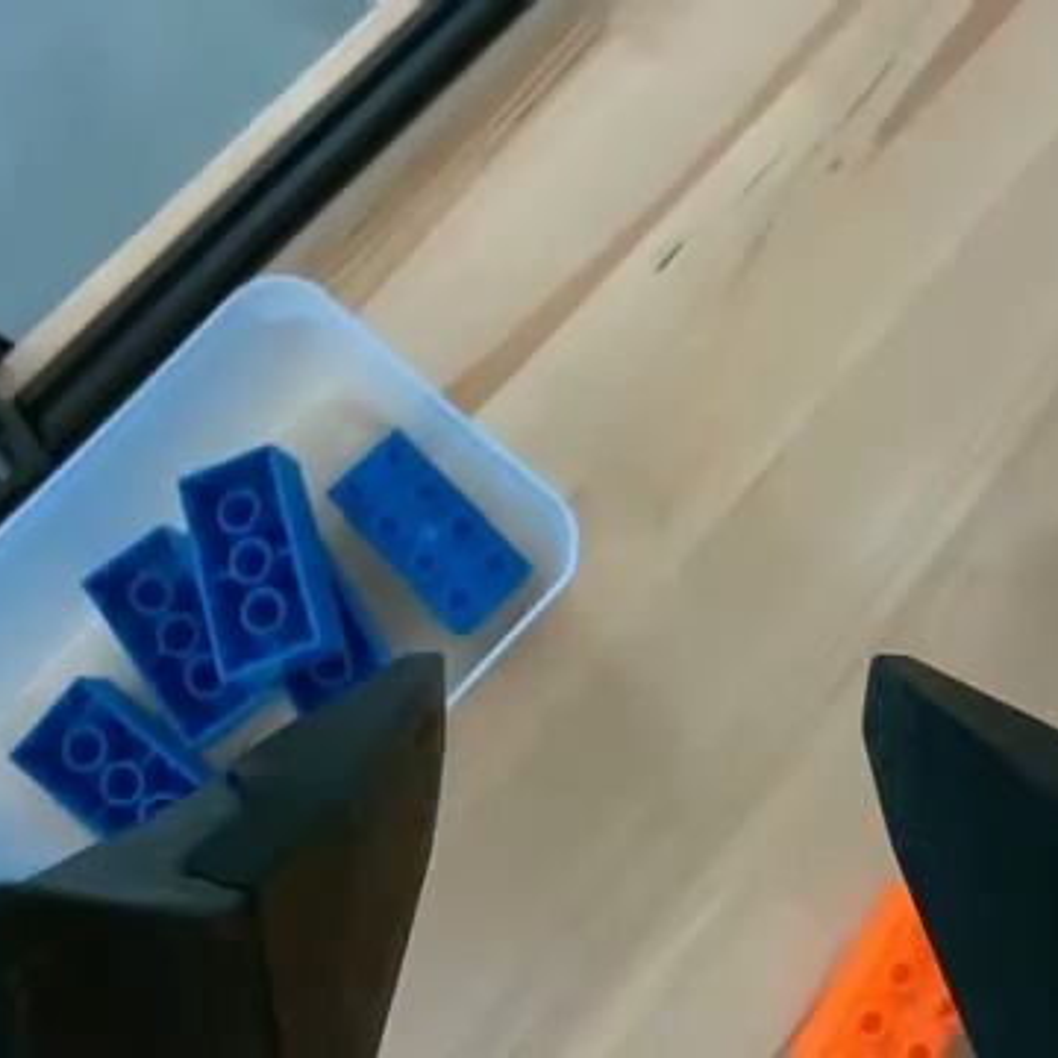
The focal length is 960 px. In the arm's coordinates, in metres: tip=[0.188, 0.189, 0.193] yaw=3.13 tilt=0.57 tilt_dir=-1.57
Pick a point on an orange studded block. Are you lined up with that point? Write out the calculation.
Orange studded block: at (883, 1015)
Going straight down, the gripper lands at: (625, 733)
Error right in the image ≈ 0.080 m
Error up in the image ≈ -0.088 m
Image right, in the arm's axes = (cos(yaw), sin(yaw)) = (cos(3.13), sin(3.13)) = (-1.000, 0.012)
Image up, in the arm's axes = (-sin(yaw), cos(yaw)) = (-0.012, -1.000)
Move = error right × image right + error up × image up = 0.080 × (-1.000, 0.012) + (-0.088) × (-0.012, -1.000) = (-0.079, 0.089) m
Target = tip + move = (0.188, 0.189) + (-0.079, 0.089) = (0.109, 0.278) m
Distance to move = √((-0.079)² + 0.089²) = 0.119 m
Lined up (within 0.02 m)? 0.119 ≥ 0.02, so no
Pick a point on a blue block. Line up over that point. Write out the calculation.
Blue block: at (456, 562)
Going straight down, the gripper lands at: (625, 733)
Error right in the image ≈ -0.054 m
Error up in the image ≈ 0.052 m
Image right, in the arm's axes = (cos(yaw), sin(yaw)) = (cos(3.13), sin(3.13)) = (-1.000, 0.012)
Image up, in the arm's axes = (-sin(yaw), cos(yaw)) = (-0.012, -1.000)
Move = error right × image right + error up × image up = -0.054 × (-1.000, 0.012) + 0.052 × (-0.012, -1.000) = (0.053, -0.053) m
Target = tip + move = (0.188, 0.189) + (0.053, -0.053) = (0.241, 0.136) m
Distance to move = √(0.053² + (-0.053)²) = 0.075 m
Already lined up (within 0.02 m)? 0.075 ≥ 0.02, so no
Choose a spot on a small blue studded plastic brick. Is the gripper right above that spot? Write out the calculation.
Small blue studded plastic brick: at (98, 753)
Going straight down, the gripper lands at: (625, 733)
Error right in the image ≈ -0.164 m
Error up in the image ≈ -0.007 m
Image right, in the arm's axes = (cos(yaw), sin(yaw)) = (cos(3.13), sin(3.13)) = (-1.000, 0.012)
Image up, in the arm's axes = (-sin(yaw), cos(yaw)) = (-0.012, -1.000)
Move = error right × image right + error up × image up = -0.164 × (-1.000, 0.012) + (-0.007) × (-0.012, -1.000) = (0.164, 0.005) m
Target = tip + move = (0.188, 0.189) + (0.164, 0.005) = (0.352, 0.194) m
Distance to move = √(0.164² + 0.005²) = 0.164 m
Lined up (within 0.02 m)? 0.164 ≥ 0.02, so no
